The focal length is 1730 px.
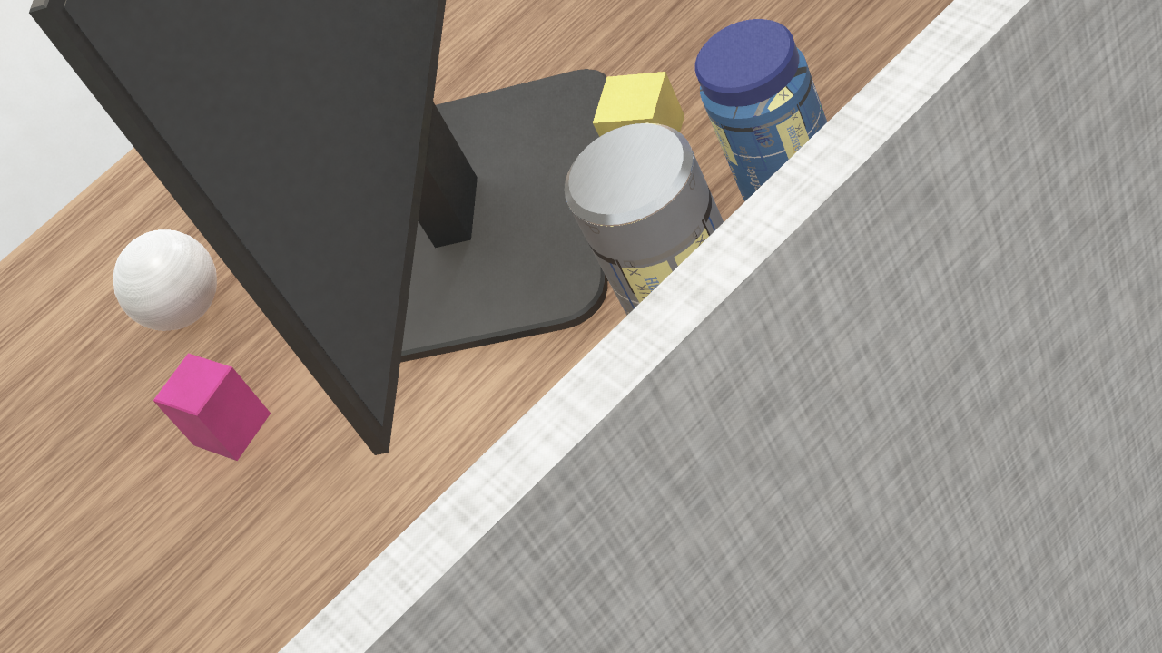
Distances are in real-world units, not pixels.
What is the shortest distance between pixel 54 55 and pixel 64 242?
0.262 meters

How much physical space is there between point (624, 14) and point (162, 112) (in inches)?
20.68

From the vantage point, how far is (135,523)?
1.063 metres

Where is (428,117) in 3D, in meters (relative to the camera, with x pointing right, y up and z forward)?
(-0.091, 0.126, 1.042)

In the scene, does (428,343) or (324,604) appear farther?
(428,343)

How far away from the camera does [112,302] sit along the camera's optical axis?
1.203 metres

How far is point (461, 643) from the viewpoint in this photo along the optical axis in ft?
1.507

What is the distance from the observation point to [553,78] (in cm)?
116.9

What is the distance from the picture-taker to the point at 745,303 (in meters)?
0.473

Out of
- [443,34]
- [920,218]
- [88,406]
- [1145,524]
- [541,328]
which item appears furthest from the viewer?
[443,34]

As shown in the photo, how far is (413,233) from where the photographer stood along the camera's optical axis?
982 mm

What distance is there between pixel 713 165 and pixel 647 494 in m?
0.618

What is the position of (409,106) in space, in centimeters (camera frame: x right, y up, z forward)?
(-10.0, 12.9, 101.4)

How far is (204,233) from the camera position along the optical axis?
2.507ft

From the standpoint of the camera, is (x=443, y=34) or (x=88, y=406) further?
(x=443, y=34)

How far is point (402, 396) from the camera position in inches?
41.36

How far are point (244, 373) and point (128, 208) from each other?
222mm
